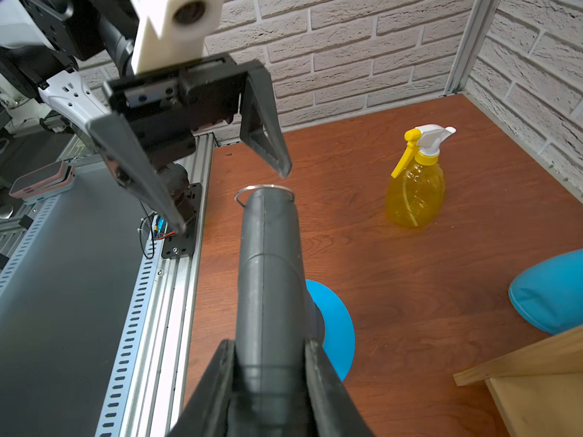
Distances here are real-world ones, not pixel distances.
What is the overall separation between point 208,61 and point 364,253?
0.393m

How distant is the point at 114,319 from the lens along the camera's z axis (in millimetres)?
450

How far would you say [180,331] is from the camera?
1.394 ft

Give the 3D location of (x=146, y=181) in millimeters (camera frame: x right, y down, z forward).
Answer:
(-92, -22, 147)

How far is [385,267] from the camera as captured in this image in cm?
45.5

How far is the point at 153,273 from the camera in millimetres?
497

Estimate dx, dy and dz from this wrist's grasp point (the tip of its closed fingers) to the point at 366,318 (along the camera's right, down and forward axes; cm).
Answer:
(12.6, 10.1, 31.3)

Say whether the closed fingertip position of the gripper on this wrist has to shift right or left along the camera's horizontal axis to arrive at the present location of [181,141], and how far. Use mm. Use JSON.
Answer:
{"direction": "left", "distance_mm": 87}

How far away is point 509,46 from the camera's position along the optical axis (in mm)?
586

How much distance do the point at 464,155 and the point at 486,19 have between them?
1.065 ft

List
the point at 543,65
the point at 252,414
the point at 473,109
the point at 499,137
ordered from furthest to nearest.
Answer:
the point at 473,109, the point at 499,137, the point at 543,65, the point at 252,414

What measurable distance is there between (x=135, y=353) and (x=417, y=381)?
1.469 feet

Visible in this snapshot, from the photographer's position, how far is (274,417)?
0.065 metres

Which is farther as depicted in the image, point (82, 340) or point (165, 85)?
point (82, 340)

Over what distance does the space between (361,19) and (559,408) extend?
2.336 feet

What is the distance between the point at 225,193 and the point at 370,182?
34.7 cm

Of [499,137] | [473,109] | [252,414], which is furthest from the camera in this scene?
[473,109]

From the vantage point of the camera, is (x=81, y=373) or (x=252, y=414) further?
(x=81, y=373)

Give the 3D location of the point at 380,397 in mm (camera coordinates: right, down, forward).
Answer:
(120, 228, 351)

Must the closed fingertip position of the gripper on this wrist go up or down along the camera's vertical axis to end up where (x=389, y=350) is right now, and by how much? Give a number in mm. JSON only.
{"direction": "down", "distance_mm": 133}

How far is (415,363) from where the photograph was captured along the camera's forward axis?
369mm

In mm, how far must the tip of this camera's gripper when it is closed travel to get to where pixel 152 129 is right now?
172

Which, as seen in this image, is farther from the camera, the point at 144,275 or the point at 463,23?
the point at 463,23

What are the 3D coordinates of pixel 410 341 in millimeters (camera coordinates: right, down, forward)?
(175, 171, 386)

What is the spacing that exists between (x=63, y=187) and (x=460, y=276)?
1029mm

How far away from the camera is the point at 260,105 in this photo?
0.639 ft

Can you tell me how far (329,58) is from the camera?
654 millimetres
